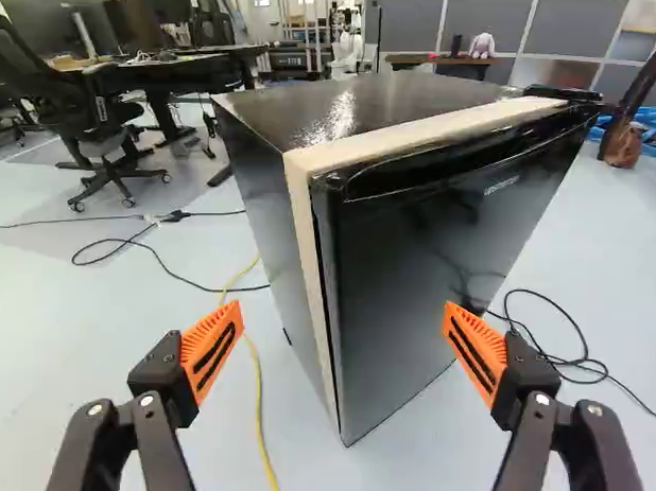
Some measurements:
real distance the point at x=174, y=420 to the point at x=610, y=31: 428.4 cm.
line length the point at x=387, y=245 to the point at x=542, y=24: 378.7 cm.
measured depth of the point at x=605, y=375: 76.9 cm.
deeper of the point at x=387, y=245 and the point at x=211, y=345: The point at x=387, y=245.
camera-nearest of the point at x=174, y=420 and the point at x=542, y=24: The point at x=174, y=420.
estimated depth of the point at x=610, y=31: 229.6 cm.
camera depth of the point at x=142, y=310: 110.1 cm.
